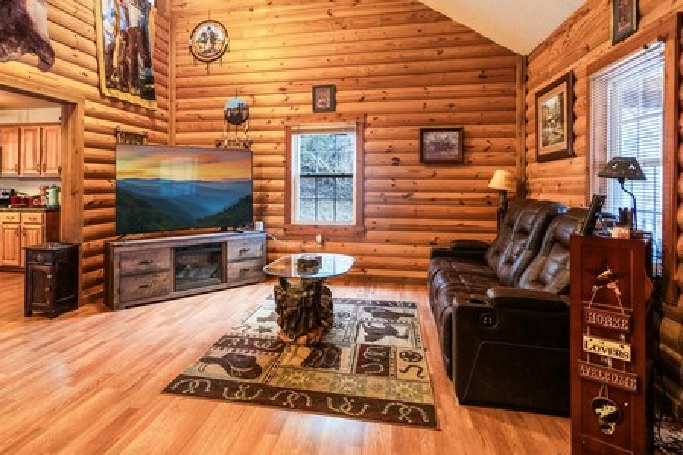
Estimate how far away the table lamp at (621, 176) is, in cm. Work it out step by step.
Edge pixels: (600, 169), (638, 228)
Real size ≈ 38.2 cm
Size in the image = √((638 − 600)² + (228 − 169)²) = 70 px
Focal length ≈ 390 px
Distance = focal length × real size ÷ size in the image = 390 × 38.2 ÷ 70 = 212.8 cm
